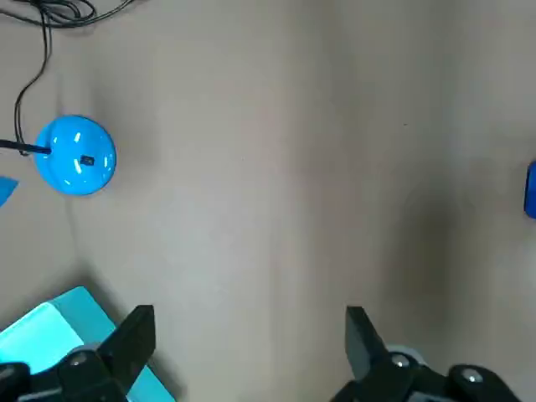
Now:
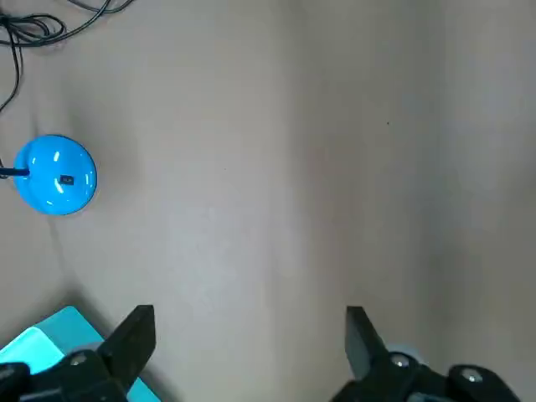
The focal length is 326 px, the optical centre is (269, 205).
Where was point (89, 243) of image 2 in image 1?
[103, 224]
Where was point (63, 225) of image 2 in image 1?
[79, 205]
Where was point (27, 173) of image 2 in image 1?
[48, 152]
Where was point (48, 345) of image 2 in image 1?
[60, 321]
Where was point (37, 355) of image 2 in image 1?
[49, 330]
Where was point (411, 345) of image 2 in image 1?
[411, 342]
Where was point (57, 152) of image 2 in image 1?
[78, 133]
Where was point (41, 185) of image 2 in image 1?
[61, 164]
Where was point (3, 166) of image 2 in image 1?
[24, 142]
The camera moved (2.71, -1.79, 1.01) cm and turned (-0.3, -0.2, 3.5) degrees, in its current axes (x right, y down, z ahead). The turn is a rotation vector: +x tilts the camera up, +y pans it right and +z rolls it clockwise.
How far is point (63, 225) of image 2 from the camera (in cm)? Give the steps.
In image 1: (79, 205)
Lens distortion: small
Without the rotation = (79, 205) rotated by (0.3, 0.2, -3.5) degrees = (81, 215)
Shift in x = 81 - 63 = 18 px
Pixels from centre = 81 - 269 = -188 px
Depth = (focal length * move right - pixels from centre * move ahead) / shift = (326 * 2.71 - (-188) * 1.01) / 18 = (883.46 - (-189.88)) / 18 = 1073.34 / 18 = 59.6 cm
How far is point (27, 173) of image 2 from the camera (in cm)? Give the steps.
In image 1: (48, 152)
Lens distortion: small
Without the rotation = (48, 152) rotated by (0.3, 0.2, -3.5) degrees = (47, 164)
Shift in x = 47 - 27 = 20 px
Pixels from centre = 47 - 269 = -222 px
Depth = (focal length * move right - pixels from centre * move ahead) / shift = (326 * 2.71 - (-222) * 1.01) / 20 = (883.46 - (-224.22)) / 20 = 1107.68 / 20 = 55.4 cm
